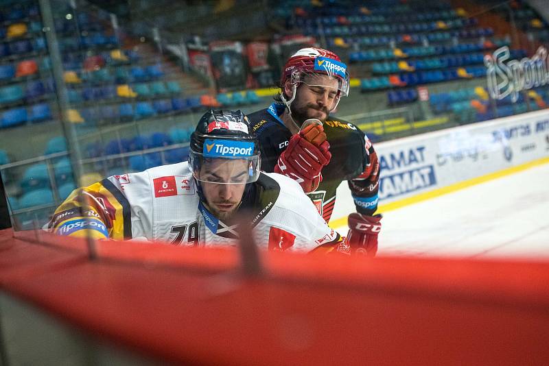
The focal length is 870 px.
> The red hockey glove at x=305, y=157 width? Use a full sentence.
From the image, the width of the red hockey glove at x=305, y=157 is estimated at 0.18 m.
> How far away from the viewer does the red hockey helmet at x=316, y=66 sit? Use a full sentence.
The distance from the camera to the red hockey helmet at x=316, y=66 comes out to 3.85 m.
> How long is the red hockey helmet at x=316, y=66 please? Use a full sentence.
The span of the red hockey helmet at x=316, y=66 along its longest direction is 0.28 m.
